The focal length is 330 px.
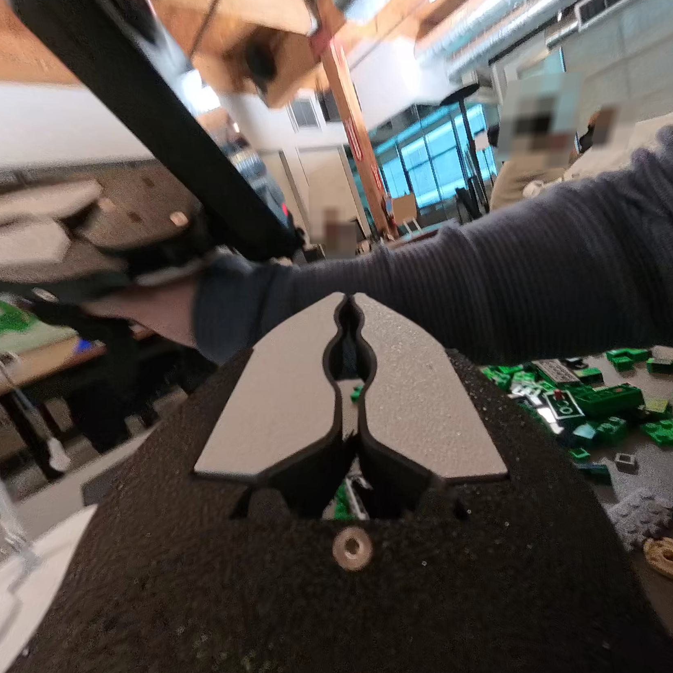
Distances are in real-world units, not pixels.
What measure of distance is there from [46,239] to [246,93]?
5.07 meters

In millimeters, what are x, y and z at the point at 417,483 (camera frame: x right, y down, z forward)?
(17, 30, 67)

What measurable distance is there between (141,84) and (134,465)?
119 mm

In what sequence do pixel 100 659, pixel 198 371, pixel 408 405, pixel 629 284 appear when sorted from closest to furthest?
pixel 100 659
pixel 408 405
pixel 629 284
pixel 198 371

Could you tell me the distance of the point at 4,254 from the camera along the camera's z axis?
5.86 inches

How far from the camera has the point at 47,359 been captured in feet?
0.96

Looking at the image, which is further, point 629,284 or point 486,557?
point 629,284

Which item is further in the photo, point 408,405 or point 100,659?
point 408,405

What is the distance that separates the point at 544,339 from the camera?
17.4cm

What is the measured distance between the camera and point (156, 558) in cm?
5.4

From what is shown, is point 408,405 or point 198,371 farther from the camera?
point 198,371

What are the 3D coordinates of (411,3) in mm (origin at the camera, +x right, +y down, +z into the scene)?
(947, -4166, 3841)

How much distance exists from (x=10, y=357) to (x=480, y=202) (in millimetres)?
2212

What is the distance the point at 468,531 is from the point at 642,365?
292mm

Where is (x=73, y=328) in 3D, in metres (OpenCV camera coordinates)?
(-0.138, -0.005, 0.179)

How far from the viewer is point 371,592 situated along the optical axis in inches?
1.85

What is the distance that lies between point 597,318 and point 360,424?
0.532ft

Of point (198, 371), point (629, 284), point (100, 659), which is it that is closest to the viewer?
point (100, 659)

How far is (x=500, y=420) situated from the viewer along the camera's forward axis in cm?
7.5

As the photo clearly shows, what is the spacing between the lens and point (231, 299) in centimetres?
17.1

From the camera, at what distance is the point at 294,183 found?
181.50 inches

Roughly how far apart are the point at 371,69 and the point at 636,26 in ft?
13.72

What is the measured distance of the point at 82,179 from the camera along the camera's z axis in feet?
0.60
